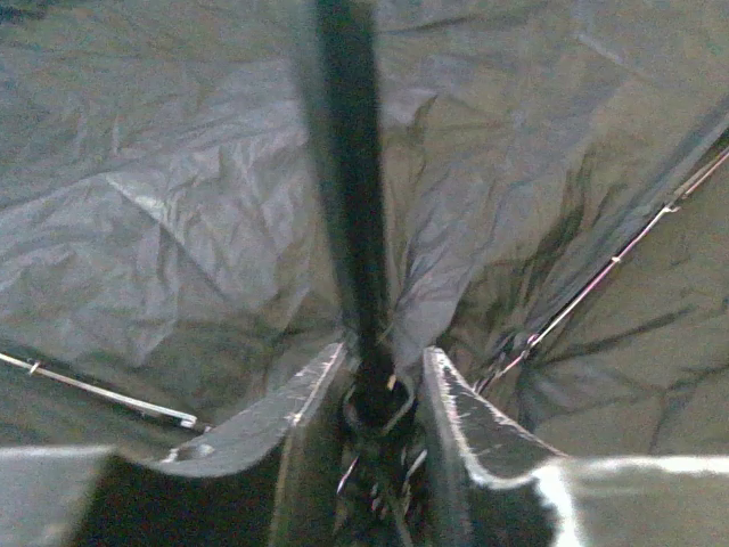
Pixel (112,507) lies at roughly 3.3 centimetres from the camera.
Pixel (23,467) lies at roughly 3.5 centimetres from the camera.
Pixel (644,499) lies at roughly 3.0 centimetres from the camera.
